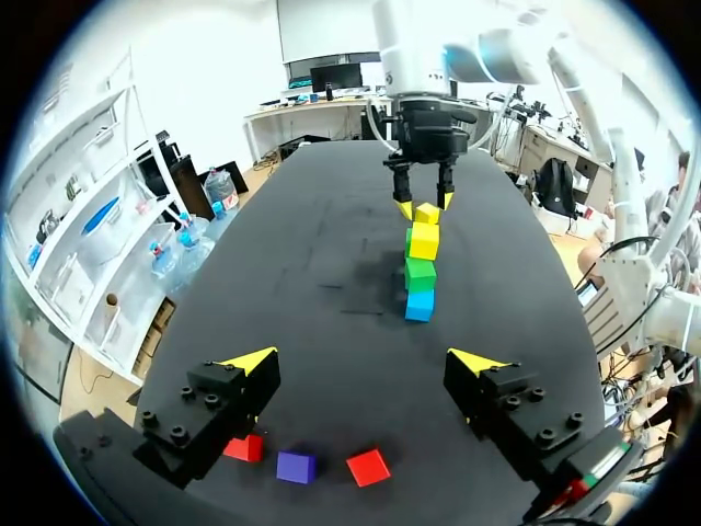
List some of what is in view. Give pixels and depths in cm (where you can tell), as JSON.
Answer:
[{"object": "purple cube", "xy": [297, 468]}, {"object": "pyramid", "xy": [418, 273], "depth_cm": 24.6}]

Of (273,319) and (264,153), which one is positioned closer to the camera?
(273,319)

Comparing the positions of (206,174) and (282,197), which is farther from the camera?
(206,174)

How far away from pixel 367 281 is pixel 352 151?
52.0 centimetres

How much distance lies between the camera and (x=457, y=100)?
6.243 feet

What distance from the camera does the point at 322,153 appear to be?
676 millimetres

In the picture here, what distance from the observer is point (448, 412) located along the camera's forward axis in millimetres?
195

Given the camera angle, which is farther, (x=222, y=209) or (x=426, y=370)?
(x=222, y=209)

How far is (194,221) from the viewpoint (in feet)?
3.78

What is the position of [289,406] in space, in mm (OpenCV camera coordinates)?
(-77, 150, 209)

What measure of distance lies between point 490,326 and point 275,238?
372 millimetres

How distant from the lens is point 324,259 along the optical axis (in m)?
0.35

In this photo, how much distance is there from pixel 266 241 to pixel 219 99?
2.67 meters

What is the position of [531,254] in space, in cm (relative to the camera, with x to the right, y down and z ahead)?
(30.9, -2.3, 33.4)

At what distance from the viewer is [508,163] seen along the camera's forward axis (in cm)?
208.0

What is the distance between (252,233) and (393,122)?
0.32 metres

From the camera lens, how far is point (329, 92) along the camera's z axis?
1911 millimetres

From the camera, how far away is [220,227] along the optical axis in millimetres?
1105
